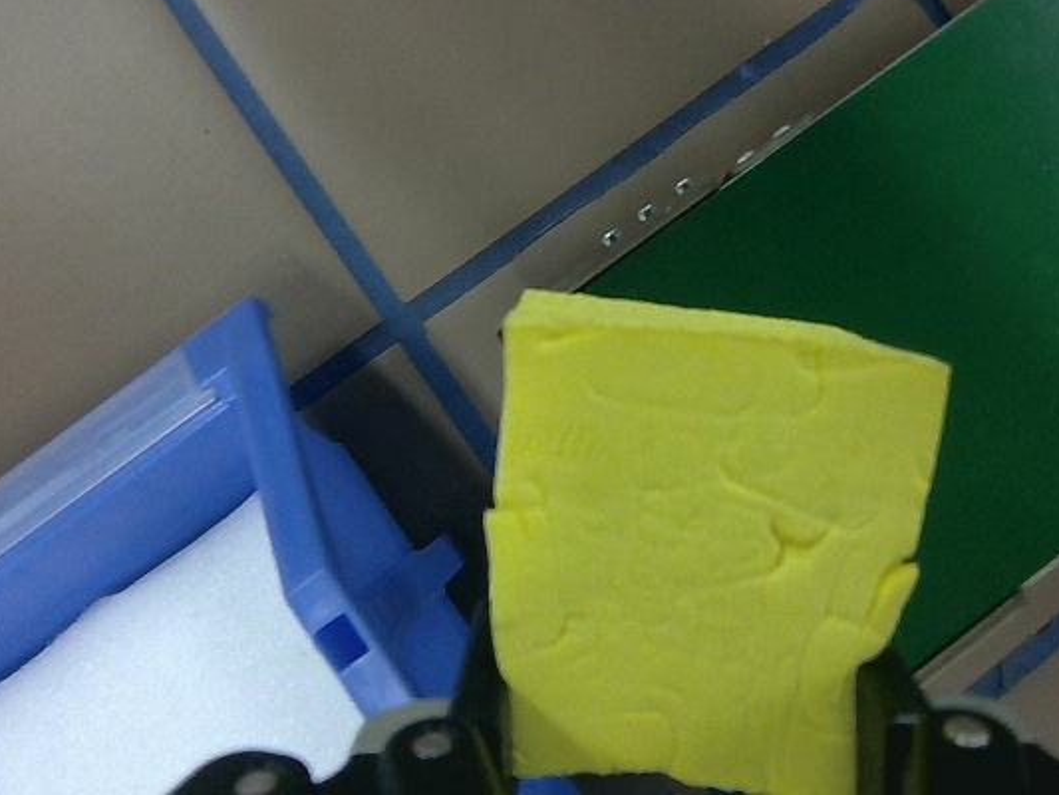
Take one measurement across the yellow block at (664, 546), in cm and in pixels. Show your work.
Physical size ~ 5.5 cm
Edges: (488, 530), (913, 569)
Size in the image = sqrt((913 - 488)**2 + (569 - 530)**2) = 427 px
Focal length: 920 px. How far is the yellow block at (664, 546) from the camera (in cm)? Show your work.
Depth = focal length * physical size / size in the image = 920 * 5.5 / 427 = 11.9 cm
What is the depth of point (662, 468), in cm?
11.7
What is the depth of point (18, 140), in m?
0.357
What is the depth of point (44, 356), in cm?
34.7
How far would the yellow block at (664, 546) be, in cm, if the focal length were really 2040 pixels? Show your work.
Depth = focal length * physical size / size in the image = 2040 * 5.5 / 427 = 26.3 cm
